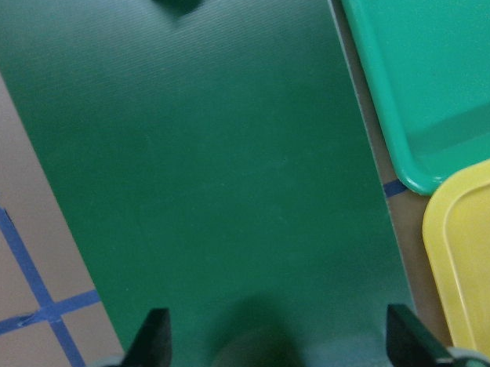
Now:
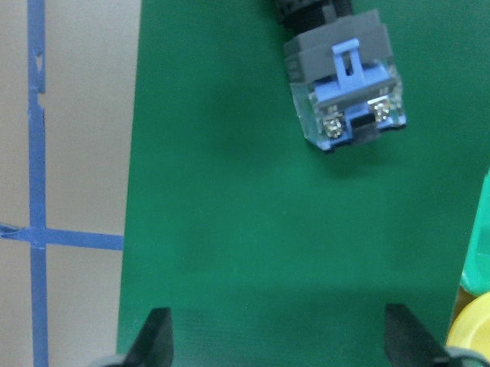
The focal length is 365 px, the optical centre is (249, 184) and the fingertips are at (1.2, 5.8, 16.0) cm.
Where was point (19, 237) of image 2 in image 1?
[36, 319]
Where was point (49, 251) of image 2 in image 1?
[65, 319]
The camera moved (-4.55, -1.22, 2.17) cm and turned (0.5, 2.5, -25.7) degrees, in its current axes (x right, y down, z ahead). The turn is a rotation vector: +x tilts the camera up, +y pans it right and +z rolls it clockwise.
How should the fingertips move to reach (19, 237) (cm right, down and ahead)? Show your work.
In image 1: (36, 319)
Lens distortion: small
Without the rotation = (36, 319) rotated by (-0.5, -2.5, 25.7) degrees = (-26, 214)
Parallax in x = -26 - 19 = -45 px
Pixels from centre = -26 - 249 = -275 px
Depth = (focal length * move right - pixels from centre * move ahead) / parallax = (365 * (-4.55) - (-275) * 2.17) / (-45) = (-1660.75 - (-596.75)) / (-45) = -1064 / (-45) = 23.6 cm
Right of the camera = (x - centre x) * depth / focal length = (19 - 249) * 23.6 / 365 = -14.9 cm
Down from the camera = (y - centre y) * depth / focal length = (237 - 184) * 23.6 / 365 = 3.4 cm
Offset = (right, down, depth) - fingertips = (-14.9, 3.4, 23.6) - (1.2, 5.8, 16.0) = (-16.1, -2.4, 7.6) cm
Between the fingers? no
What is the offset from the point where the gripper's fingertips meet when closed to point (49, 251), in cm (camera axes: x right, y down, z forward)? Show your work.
In image 1: (65, 319)
Lens distortion: small
Without the rotation = (65, 319) rotated by (-0.5, -2.5, 25.7) degrees = (2, 227)
Parallax in x = 2 - 49 = -47 px
Pixels from centre = 2 - 249 = -247 px
Depth = (focal length * move right - pixels from centre * move ahead) / parallax = (365 * (-4.55) - (-247) * 2.17) / (-47) = (-1660.75 - (-535.99)) / (-47) = -1124.76 / (-47) = 23.9 cm
Right of the camera = (x - centre x) * depth / focal length = (49 - 249) * 23.9 / 365 = -13.1 cm
Down from the camera = (y - centre y) * depth / focal length = (251 - 184) * 23.9 / 365 = 4.4 cm
Offset = (right, down, depth) - fingertips = (-13.1, 4.4, 23.9) - (1.2, 5.8, 16.0) = (-14.3, -1.4, 7.9) cm
Between the fingers? no
